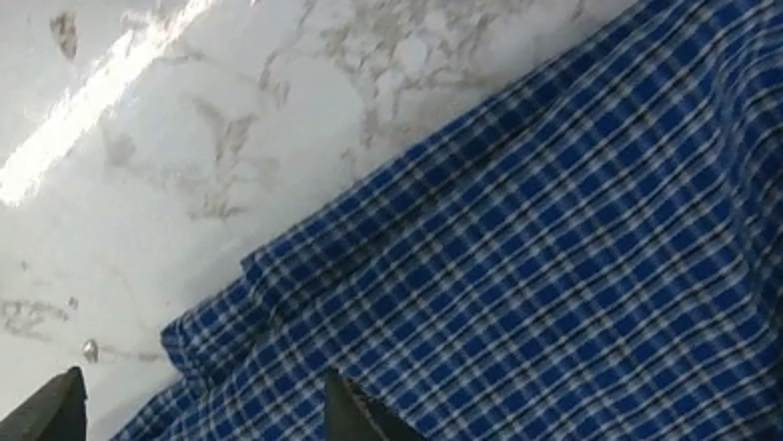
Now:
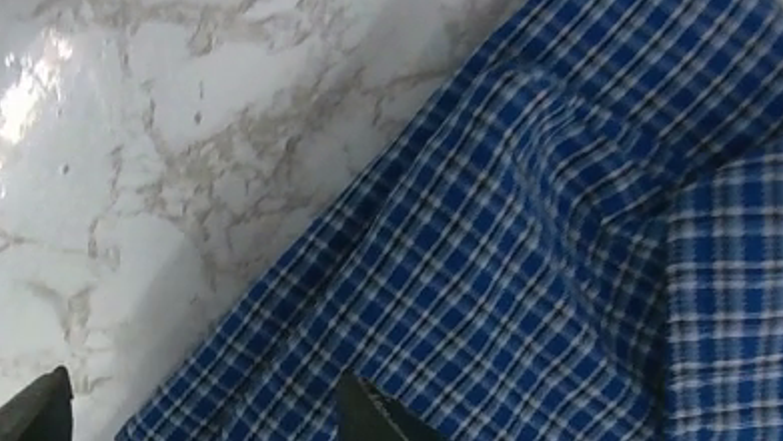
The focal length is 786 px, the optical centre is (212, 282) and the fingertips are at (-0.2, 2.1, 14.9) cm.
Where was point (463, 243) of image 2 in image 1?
[642, 137]
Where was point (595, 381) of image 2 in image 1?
[732, 316]
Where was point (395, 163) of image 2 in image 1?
[587, 55]
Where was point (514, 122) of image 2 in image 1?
[729, 24]
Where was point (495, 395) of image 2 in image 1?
[625, 303]
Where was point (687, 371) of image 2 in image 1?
out of view
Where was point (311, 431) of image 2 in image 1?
[436, 291]
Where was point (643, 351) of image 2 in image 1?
out of view
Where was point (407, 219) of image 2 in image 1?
[591, 102]
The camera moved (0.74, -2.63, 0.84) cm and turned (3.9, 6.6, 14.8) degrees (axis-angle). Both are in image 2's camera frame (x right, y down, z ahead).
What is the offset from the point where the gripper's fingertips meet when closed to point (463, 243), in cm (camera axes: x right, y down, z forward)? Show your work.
In image 1: (642, 137)
Lens distortion: small
Without the rotation = (642, 137) rotated by (-3.9, -6.6, -14.8) degrees = (486, 110)
Parallax in y = 110 − 243 = -133 px
Pixels from centre = 110 − 282 = -172 px
Depth = (focal length × move down − pixels from centre × move ahead) ÷ parallax = (786 × (-2.63) − (-172) × 0.84) ÷ (-133) = (-2067.18 − (-144.48)) ÷ (-133) = -1922.7 ÷ (-133) = 14.5 cm
Right of the camera = (x − centre x) × depth ÷ focal length = (463 − 212) × 14.5 ÷ 786 = 4.6 cm
Down from the camera = (y − centre y) × depth ÷ focal length = (243 − 282) × 14.5 ÷ 786 = -0.7 cm
Offset = (right, down, depth) − fingertips = (4.6, -0.7, 14.5) − (-0.2, 2.1, 14.9) = (4.8, -2.8, -0.4) cm
Between the fingers? no
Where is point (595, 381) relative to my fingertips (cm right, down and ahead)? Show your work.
In image 1: (732, 316)
Lens distortion: small
Without the rotation = (732, 316) rotated by (-3.9, -6.6, -14.8) degrees = (610, 251)
Parallax in y = 251 − 381 = -130 px
Pixels from centre = 251 − 282 = -31 px
Depth = (focal length × move down − pixels from centre × move ahead) ÷ parallax = (786 × (-2.63) − (-31) × 0.84) ÷ (-130) = (-2067.18 − (-26.04)) ÷ (-130) = -2041.14 ÷ (-130) = 15.7 cm
Right of the camera = (x − centre x) × depth ÷ focal length = (595 − 212) × 15.7 ÷ 786 = 7.7 cm
Down from the camera = (y − centre y) × depth ÷ focal length = (381 − 282) × 15.7 ÷ 786 = 2.0 cm
Offset = (right, down, depth) − fingertips = (7.7, 2.0, 15.7) − (-0.2, 2.1, 14.9) = (7.9, -0.1, 0.8) cm
Between the fingers? no
